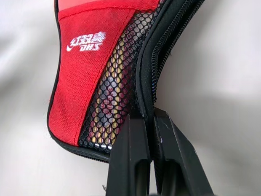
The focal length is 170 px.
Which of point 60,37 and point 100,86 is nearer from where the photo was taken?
point 100,86

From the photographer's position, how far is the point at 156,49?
0.333 feet

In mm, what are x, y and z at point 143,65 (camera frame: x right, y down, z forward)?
(7, -19, 97)

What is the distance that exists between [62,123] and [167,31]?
95 millimetres

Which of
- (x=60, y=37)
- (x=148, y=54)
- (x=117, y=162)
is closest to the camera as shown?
(x=117, y=162)

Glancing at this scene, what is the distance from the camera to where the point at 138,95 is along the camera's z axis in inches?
3.65

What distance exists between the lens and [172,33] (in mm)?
110

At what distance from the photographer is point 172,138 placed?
6.9 cm

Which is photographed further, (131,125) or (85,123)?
(85,123)

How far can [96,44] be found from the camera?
0.117m

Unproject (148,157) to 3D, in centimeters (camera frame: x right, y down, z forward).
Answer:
(0.7, 2.2, 6.3)

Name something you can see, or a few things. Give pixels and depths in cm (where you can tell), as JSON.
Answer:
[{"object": "white logo", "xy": [86, 41], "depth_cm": 12.2}, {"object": "mesh", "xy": [118, 94]}]

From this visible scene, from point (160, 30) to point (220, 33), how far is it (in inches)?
2.29

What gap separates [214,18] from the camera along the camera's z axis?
0.433ft

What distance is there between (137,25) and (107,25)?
0.072 ft

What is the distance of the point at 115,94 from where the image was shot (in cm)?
10.3

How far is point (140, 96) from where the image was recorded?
0.092m

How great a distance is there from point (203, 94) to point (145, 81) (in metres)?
0.054
